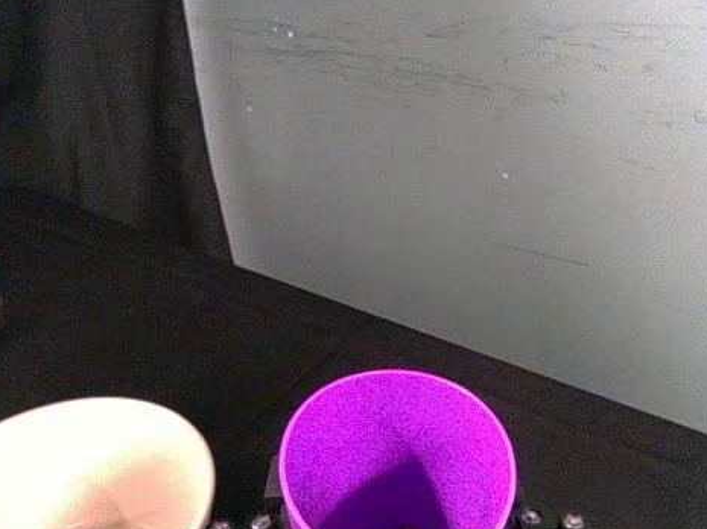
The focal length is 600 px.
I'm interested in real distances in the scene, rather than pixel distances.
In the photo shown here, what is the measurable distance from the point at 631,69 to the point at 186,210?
622mm

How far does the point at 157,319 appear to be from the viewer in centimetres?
51.3

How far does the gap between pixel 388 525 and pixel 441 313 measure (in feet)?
2.280

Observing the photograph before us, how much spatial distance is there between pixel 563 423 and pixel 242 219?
722 millimetres

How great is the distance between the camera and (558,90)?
25.35 inches

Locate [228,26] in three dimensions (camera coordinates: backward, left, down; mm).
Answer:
(-866, 182, -348)

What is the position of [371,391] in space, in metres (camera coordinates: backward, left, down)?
(-0.161, -0.005, 0.034)

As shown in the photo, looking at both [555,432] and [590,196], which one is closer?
[555,432]

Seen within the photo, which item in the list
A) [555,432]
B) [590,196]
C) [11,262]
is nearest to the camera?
[555,432]

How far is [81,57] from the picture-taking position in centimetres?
82.9

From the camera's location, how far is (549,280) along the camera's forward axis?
0.741 m

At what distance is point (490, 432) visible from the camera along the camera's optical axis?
0.150 meters

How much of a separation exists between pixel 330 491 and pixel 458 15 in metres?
0.626

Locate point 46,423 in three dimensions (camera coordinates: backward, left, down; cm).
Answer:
(-29.7, 15.4, 8.0)

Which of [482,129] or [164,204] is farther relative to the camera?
[164,204]

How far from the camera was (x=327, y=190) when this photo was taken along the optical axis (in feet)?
2.892

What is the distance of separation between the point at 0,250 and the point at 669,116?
0.707 meters

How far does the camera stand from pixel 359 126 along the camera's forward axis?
2.641 ft

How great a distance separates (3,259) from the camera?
24.23 inches

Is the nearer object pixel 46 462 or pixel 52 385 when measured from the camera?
pixel 46 462

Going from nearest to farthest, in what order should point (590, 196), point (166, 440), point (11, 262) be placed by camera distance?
point (166, 440) → point (11, 262) → point (590, 196)

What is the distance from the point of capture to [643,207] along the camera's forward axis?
0.644 metres

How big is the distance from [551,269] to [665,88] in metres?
0.242
